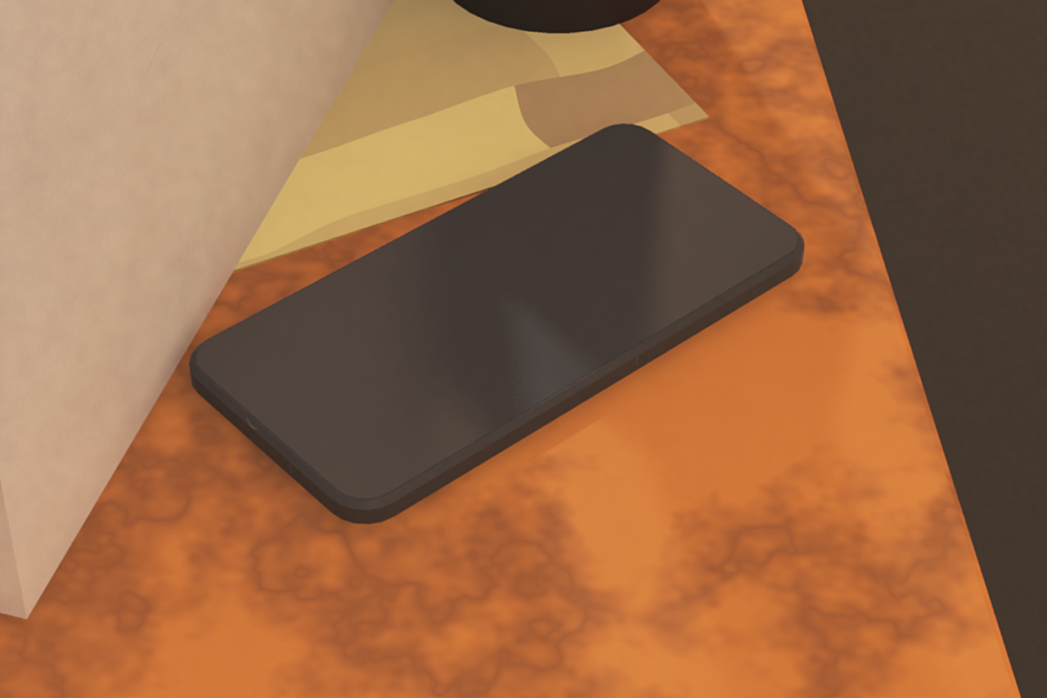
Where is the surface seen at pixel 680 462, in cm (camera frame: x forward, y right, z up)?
(61.0, 3.9, -2.8)

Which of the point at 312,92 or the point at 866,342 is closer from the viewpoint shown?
the point at 866,342

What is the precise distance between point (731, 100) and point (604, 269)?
0.096m

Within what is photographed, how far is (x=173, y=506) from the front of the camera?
23.52 inches

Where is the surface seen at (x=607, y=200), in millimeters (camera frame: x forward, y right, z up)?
(672, 23, 41)

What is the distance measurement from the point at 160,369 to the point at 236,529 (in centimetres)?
5.4

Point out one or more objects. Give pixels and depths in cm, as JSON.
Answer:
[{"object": "phone", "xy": [492, 320], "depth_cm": 63.5}]

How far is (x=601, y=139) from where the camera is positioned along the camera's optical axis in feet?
2.272

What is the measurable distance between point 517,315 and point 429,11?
153mm

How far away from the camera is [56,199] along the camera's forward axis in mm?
537

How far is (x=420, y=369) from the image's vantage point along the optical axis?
2.038 ft

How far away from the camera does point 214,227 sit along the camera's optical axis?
640mm

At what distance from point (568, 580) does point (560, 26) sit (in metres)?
0.223

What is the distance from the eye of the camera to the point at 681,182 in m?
0.678

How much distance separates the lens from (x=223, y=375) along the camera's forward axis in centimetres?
61.9

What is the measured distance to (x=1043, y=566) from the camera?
68.51 inches

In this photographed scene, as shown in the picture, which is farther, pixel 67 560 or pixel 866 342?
pixel 866 342
